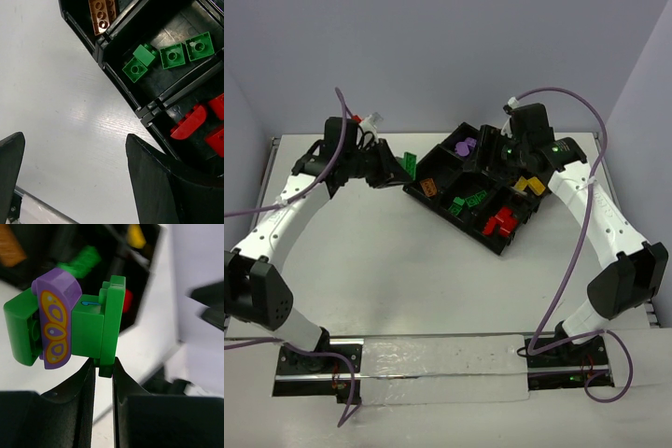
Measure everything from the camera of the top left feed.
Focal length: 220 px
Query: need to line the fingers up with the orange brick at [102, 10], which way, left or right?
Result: Hmm, right.
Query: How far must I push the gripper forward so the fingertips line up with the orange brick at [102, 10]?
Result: Looks like 11 in.
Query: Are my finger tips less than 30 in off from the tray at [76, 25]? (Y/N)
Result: Y
